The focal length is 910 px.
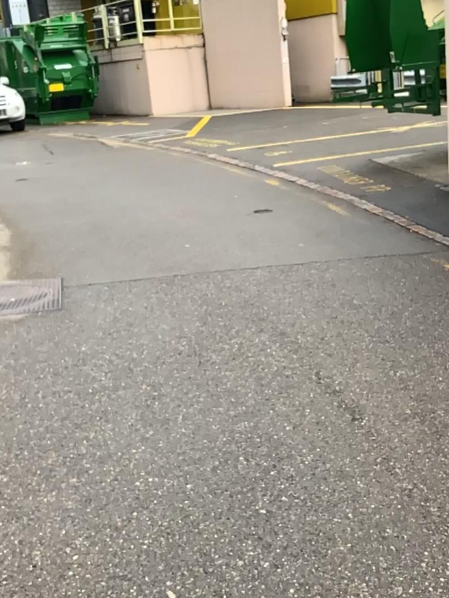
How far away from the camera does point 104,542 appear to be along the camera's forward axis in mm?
2930

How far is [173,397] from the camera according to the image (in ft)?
13.4

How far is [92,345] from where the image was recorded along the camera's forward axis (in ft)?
15.7

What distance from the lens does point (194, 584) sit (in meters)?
2.67

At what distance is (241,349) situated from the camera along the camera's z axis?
15.1 feet

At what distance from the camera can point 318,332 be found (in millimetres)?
4788

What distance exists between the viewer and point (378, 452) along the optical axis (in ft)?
11.3

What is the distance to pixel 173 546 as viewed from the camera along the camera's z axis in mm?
2881

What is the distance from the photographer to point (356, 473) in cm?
328

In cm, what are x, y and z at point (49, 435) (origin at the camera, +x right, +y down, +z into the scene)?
(-72, 56, 377)
